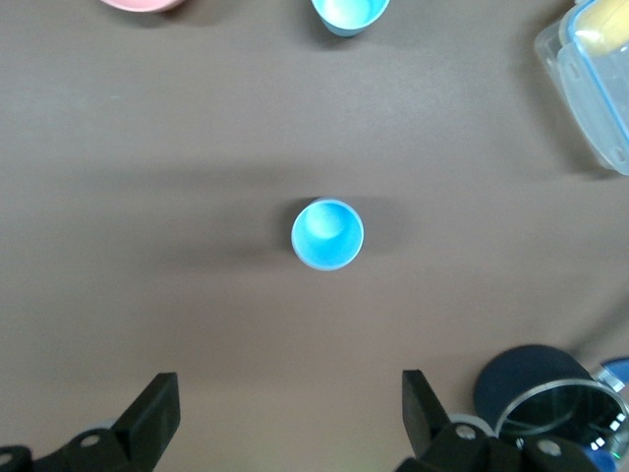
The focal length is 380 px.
[request] Gripper needs to line up with the bright blue cup at pixel (328,231). Right or left?
[reply] right
[request] Determine whether the outer cup at pixel (532,390) lies to the right or left of the gripper in image coordinates.
[reply] right
[request] For the gripper to back away from the outer cup at pixel (532,390), is the correct image-space direction up or down?
[reply] up
[request] Which vertical direction in the frame gets the outer cup at pixel (532,390) over to the bright blue cup at pixel (328,231)?
[reply] up
